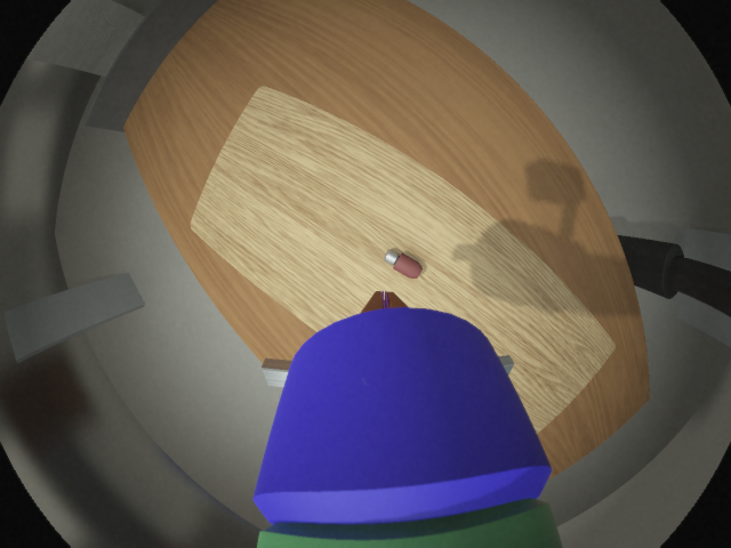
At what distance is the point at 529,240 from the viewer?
23.8cm

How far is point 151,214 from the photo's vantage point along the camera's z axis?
1.298 meters

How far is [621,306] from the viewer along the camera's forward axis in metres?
0.223

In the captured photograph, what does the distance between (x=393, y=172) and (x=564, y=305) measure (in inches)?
10.40

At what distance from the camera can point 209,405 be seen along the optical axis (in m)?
1.569

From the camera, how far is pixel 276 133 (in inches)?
10.23

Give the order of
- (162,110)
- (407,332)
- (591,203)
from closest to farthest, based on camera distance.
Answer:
(407,332), (591,203), (162,110)

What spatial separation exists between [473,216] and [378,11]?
307 mm

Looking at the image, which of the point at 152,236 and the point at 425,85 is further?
the point at 152,236

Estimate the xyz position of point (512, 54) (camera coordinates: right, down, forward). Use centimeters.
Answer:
(74.3, -111.2, 75.5)

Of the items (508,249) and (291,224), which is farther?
(291,224)

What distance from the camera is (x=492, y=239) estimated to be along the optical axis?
245 mm

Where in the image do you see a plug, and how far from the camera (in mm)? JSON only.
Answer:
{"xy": [403, 264], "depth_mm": 248}

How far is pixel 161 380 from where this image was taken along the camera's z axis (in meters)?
1.675

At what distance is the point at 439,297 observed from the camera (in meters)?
0.268

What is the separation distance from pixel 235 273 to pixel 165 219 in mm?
183

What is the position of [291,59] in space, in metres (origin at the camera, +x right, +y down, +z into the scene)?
(-0.098, -0.283, 0.235)

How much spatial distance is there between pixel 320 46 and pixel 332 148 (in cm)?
16.0
